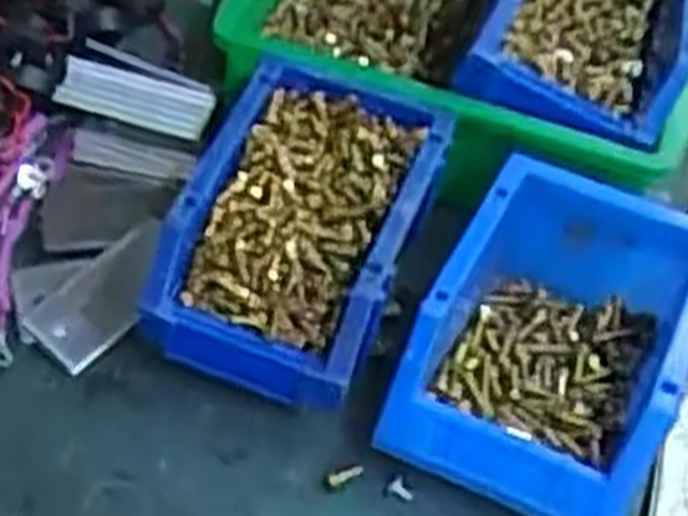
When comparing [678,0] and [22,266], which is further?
[678,0]

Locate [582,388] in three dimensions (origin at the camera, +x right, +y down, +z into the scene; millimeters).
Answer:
(108, 60, 552)

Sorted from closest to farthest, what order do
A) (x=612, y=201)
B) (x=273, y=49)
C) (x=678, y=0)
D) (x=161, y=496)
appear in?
1. (x=161, y=496)
2. (x=612, y=201)
3. (x=273, y=49)
4. (x=678, y=0)

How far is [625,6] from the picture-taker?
0.71m

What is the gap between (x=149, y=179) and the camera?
617mm

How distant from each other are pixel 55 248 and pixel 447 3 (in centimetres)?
30.7

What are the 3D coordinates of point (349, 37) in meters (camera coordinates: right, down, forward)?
(0.003, -0.132, 0.715)

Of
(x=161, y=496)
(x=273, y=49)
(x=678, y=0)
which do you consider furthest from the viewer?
(x=678, y=0)

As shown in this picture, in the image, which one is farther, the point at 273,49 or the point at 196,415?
the point at 273,49

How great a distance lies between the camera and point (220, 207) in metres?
0.54

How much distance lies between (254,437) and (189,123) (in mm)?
201

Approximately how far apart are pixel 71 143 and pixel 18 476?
0.20 m

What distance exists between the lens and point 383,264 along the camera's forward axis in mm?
520

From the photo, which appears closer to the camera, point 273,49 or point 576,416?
point 576,416

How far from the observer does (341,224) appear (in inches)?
22.02

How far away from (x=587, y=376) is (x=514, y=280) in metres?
0.07

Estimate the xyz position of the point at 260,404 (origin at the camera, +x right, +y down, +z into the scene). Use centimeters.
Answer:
(-3.8, 6.7, 53.7)

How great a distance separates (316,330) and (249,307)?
33 mm

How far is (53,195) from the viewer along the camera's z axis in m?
0.60

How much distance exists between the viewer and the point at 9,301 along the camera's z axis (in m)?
0.56

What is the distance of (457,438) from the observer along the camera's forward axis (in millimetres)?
511

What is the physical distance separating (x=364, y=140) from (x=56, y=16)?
8.40 inches

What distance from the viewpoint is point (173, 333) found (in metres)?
0.53
